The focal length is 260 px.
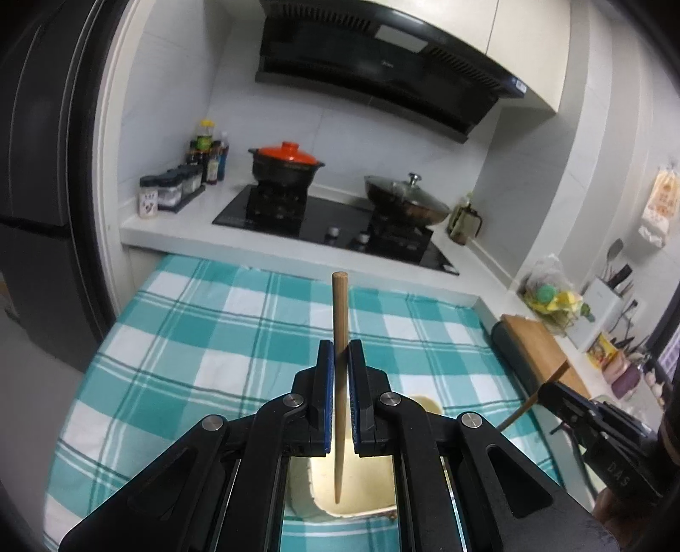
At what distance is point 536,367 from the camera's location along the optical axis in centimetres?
44.4

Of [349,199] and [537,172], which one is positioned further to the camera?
[349,199]

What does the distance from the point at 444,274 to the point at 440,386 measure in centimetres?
39.3

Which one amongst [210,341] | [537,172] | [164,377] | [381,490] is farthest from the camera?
[537,172]

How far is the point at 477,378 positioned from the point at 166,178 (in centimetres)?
91.6

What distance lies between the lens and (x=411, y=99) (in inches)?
30.85

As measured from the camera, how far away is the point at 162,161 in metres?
0.618

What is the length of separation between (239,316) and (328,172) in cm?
78.4

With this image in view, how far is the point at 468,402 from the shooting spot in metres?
0.427

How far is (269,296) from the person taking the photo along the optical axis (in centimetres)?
53.7

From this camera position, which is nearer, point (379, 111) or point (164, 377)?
point (164, 377)

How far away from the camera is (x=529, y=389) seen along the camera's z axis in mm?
438

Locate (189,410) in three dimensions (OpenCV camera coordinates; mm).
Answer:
(-203, 177, 286)

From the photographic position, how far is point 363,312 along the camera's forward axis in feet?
1.909

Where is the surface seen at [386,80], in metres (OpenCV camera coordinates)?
(0.168, -0.702, 0.706)

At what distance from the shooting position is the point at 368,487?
26.1cm

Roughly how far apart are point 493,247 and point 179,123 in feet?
4.125

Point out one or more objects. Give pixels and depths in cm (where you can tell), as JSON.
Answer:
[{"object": "green checked cloth", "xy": [204, 340], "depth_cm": 39.4}, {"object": "wooden chopstick", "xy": [340, 314]}, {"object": "dark fridge", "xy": [38, 170]}, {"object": "cream utensil box", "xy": [419, 404]}]
